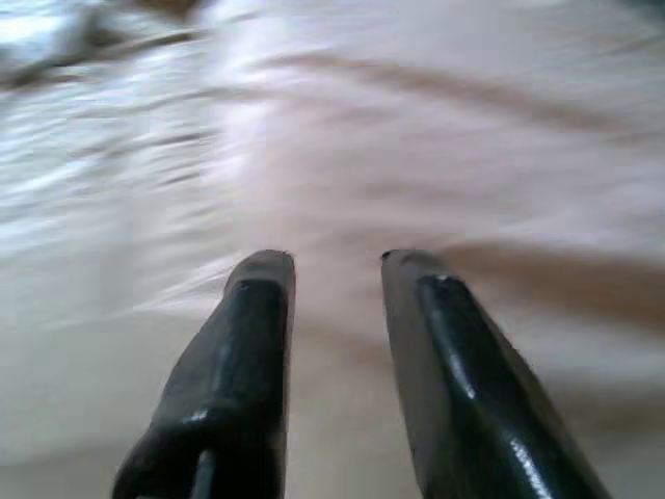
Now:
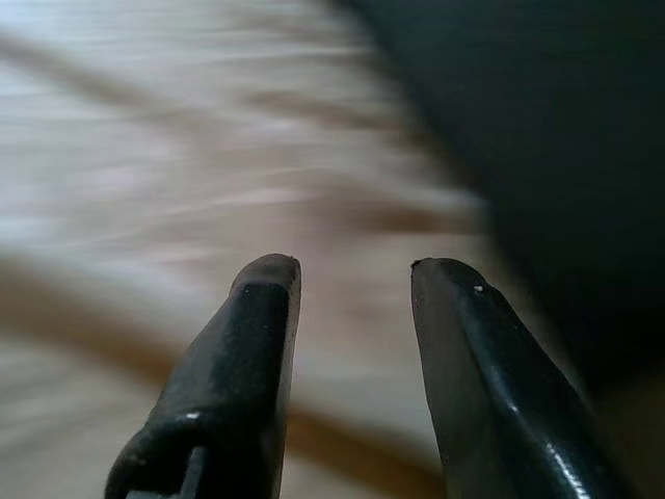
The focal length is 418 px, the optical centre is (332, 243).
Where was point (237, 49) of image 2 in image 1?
[601, 76]
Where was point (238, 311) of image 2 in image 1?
on the gripper
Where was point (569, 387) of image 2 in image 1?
on the gripper
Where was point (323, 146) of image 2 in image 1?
out of view
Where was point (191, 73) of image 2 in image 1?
[592, 102]
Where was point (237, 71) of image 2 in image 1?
[623, 95]
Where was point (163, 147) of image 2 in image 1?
[637, 167]
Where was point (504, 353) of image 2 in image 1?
on the gripper
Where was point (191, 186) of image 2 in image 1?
out of view
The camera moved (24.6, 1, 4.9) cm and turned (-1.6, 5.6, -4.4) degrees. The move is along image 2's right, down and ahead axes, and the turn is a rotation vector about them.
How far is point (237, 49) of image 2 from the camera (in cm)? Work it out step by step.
Match in image 1: (601, 76)
Lens distortion: small
With the camera's turn undone = (601, 76) rotated by (1.6, -5.6, 4.4) degrees = (561, 91)
Parallax in x = 561 − 237 = 324 px
Pixels from centre = 561 − 332 = 229 px
Depth = (focal length × move right − pixels from centre × move ahead) ÷ parallax = (418 × 24.6 − 229 × 4.9) ÷ 324 = (10282.8 − 1122.1) ÷ 324 = 9160.7 ÷ 324 = 28.3 cm
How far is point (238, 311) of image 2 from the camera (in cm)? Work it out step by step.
Match in image 1: it moves with the camera, so can't triangulate
Depth by eye ≈ 6.7 cm
